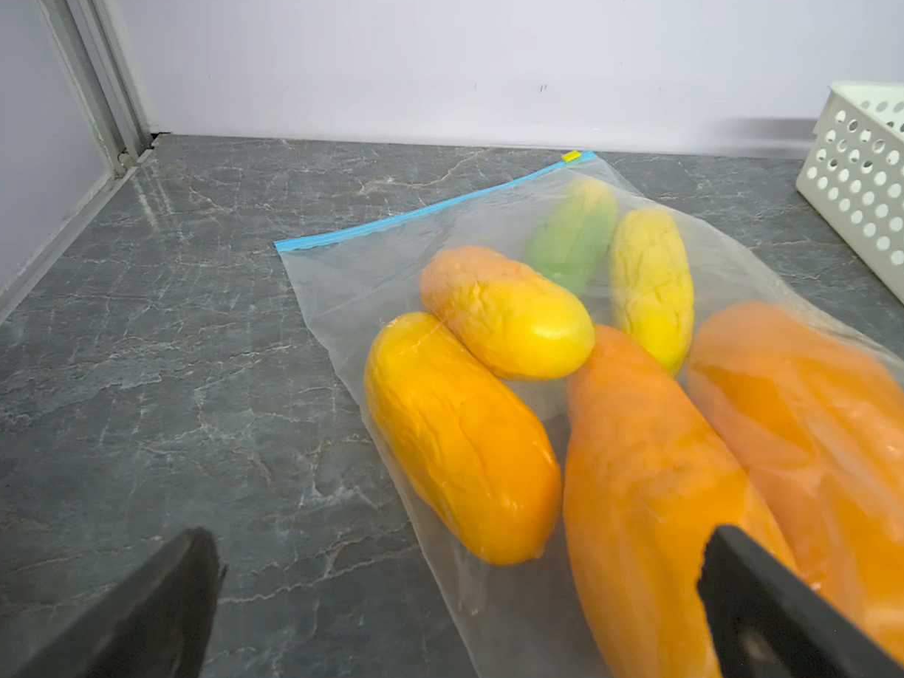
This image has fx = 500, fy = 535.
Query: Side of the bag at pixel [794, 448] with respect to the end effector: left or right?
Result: Right for the bag at pixel [794, 448].
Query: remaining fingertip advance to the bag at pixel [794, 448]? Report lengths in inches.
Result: 2.6 in.
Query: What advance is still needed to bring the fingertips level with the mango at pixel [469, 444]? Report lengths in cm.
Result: The mango at pixel [469, 444]: 8.7 cm.
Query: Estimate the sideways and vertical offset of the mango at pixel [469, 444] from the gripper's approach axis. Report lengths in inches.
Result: Go 0.3 in to the right and 2.3 in down.
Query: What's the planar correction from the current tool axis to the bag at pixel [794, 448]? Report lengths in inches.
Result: In the gripper's own frame, pointing the fingers straight at the bag at pixel [794, 448] calls for a shift of 4.7 in to the right and 1.6 in down.
